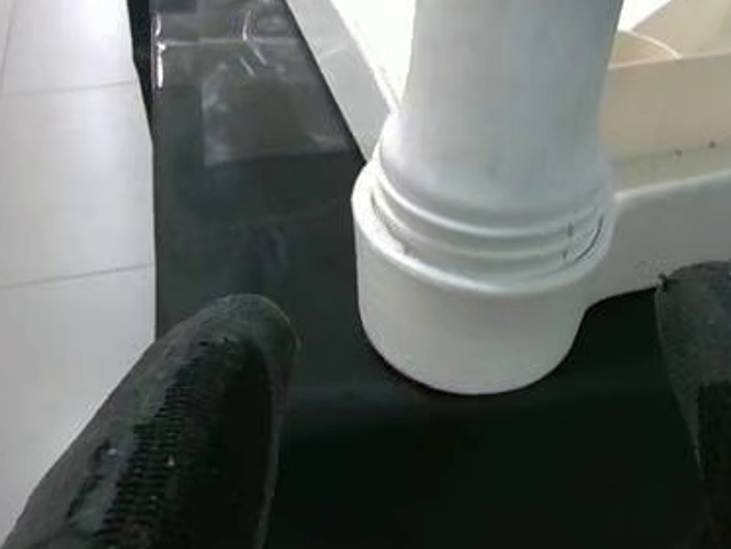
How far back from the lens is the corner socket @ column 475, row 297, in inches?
roughly 6.7 in
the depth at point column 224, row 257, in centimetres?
roughly 24.1 cm
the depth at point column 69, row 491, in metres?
roughly 0.066 m
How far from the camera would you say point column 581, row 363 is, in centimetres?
roughly 20.6 cm
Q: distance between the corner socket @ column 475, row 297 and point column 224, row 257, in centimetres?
roughly 9.7 cm
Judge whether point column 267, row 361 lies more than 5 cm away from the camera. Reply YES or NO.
YES
